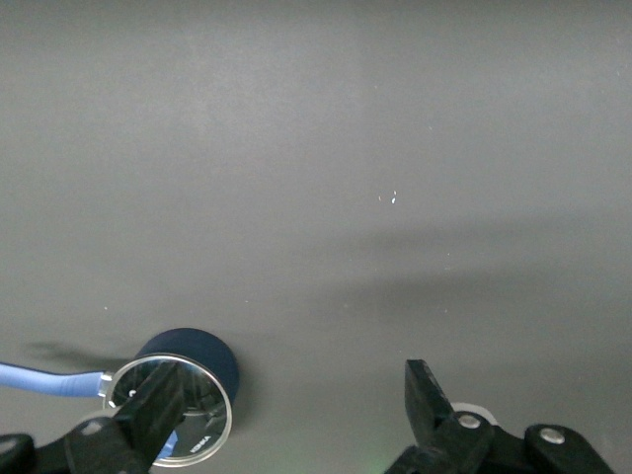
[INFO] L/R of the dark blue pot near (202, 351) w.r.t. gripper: Left.
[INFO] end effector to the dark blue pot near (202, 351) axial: 0.356 m.
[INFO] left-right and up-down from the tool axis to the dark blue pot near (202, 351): 0.152 m left; 0.122 m down.
